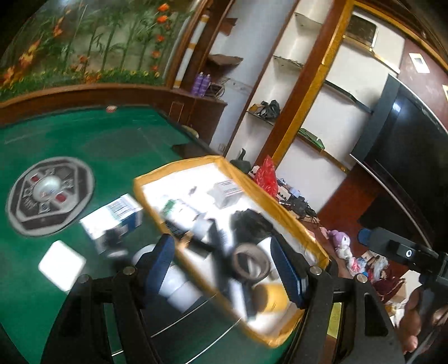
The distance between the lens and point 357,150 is 80.5cm.
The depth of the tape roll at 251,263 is 22.2cm.
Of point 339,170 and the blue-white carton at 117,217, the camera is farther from point 339,170.
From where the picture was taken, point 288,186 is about 127.4cm away.
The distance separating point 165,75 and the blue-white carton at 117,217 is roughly 141.8cm.
